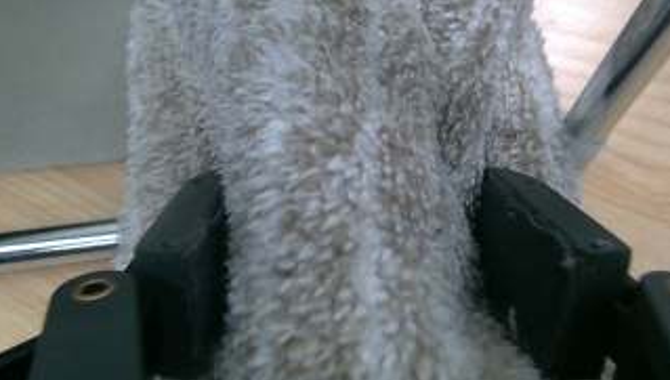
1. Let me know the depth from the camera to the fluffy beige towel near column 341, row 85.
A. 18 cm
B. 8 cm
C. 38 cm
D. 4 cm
B
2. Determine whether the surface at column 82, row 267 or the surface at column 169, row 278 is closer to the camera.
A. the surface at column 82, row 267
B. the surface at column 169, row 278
B
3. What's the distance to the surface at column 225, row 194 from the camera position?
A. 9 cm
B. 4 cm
A
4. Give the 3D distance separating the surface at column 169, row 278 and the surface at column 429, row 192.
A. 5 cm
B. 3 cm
A
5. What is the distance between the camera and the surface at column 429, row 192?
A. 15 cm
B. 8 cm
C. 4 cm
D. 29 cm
B
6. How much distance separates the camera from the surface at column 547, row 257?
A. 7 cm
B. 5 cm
A
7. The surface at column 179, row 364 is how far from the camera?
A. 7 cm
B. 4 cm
A
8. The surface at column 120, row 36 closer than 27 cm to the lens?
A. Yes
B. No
A
